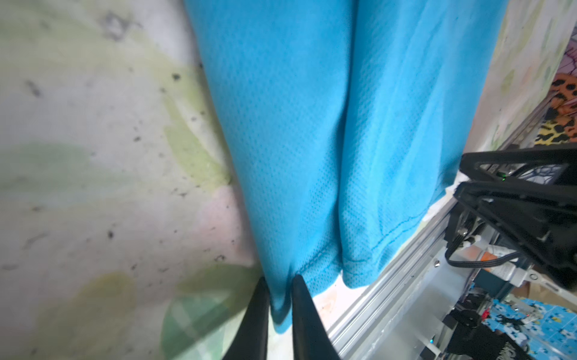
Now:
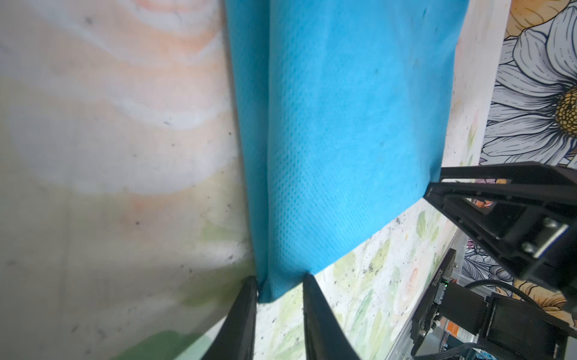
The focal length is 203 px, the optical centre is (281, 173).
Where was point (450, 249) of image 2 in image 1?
[510, 144]
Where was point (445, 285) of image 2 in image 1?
[502, 179]
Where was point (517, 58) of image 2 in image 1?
out of view
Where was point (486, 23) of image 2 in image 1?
out of view
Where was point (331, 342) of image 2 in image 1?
on the gripper
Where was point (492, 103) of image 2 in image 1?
out of view
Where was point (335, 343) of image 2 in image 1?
on the gripper
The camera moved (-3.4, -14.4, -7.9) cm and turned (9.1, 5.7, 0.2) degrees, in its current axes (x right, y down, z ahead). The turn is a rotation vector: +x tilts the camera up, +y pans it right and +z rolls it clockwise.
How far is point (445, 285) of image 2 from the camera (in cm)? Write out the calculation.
Match in image 1: (502, 179)
Lens distortion: small, but non-square pixels can throw off triangulation
Depth ≈ 37.3 cm
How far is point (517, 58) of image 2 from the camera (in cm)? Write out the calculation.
Match in image 1: out of view, so can't triangulate
Depth ≈ 42.2 cm
